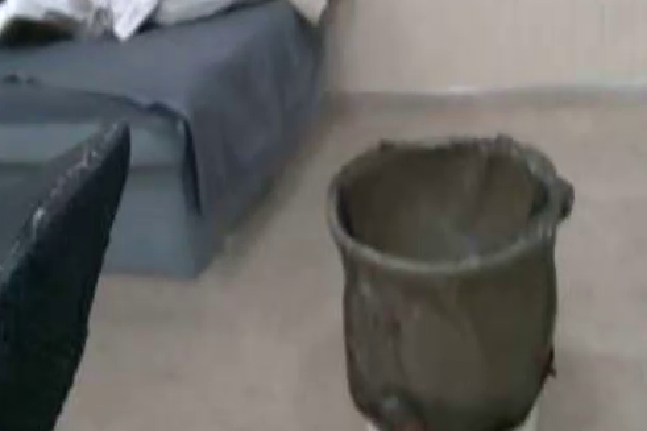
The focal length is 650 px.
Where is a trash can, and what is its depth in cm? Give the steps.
Pixel: (451, 319)
Endpoints: (344, 327), (554, 327)
Span in the image = 554 - 344 = 210 px
Physical span ~ 20.9 cm
Distance = focal length * physical span / span in the image = 650 * 20.9 / 210 = 64.7 cm
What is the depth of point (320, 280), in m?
1.077
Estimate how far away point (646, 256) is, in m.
1.017
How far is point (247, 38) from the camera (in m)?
1.226
